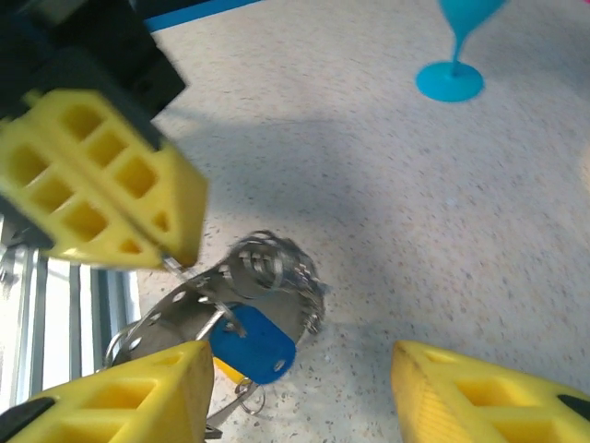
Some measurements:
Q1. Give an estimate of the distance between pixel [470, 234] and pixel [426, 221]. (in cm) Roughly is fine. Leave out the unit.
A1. 4

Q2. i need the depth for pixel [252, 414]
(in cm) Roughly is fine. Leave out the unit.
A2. 24

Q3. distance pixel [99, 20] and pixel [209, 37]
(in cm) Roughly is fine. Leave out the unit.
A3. 44

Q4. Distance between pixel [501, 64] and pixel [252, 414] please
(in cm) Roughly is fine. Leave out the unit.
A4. 45

